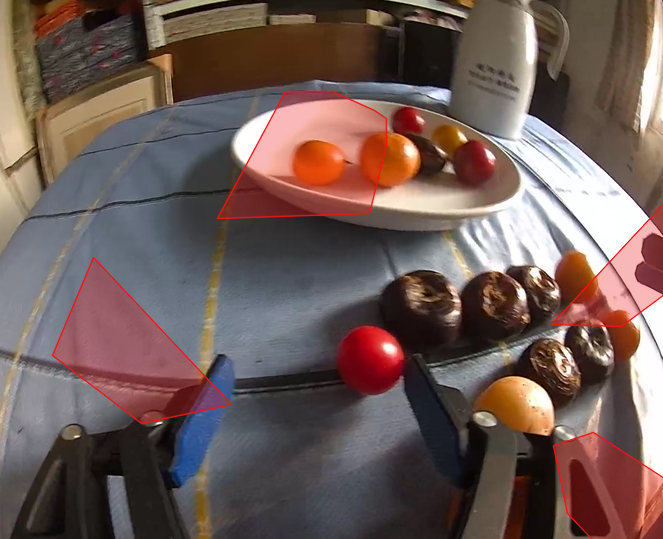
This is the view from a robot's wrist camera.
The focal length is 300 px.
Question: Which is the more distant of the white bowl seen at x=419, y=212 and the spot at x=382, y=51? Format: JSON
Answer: {"estimate": "spot at x=382, y=51"}

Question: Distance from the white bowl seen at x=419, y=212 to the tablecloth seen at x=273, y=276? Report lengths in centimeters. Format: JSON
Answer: {"estimate_cm": 9.0}

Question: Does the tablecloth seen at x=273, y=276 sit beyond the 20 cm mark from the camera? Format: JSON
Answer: {"estimate": false}

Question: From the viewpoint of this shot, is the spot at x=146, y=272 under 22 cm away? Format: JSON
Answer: {"estimate": true}

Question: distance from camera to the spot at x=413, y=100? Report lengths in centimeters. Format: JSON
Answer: {"estimate_cm": 46.9}

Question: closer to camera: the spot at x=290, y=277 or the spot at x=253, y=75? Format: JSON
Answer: {"estimate": "spot at x=290, y=277"}

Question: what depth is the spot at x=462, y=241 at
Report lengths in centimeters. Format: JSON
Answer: {"estimate_cm": 20.1}

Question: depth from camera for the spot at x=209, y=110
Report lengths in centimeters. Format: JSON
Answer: {"estimate_cm": 41.2}

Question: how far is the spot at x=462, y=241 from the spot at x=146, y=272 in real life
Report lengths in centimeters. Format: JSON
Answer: {"estimate_cm": 22.1}

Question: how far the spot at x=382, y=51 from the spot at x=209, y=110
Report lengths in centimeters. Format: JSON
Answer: {"estimate_cm": 88.3}

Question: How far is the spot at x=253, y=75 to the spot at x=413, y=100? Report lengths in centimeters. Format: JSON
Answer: {"estimate_cm": 74.6}

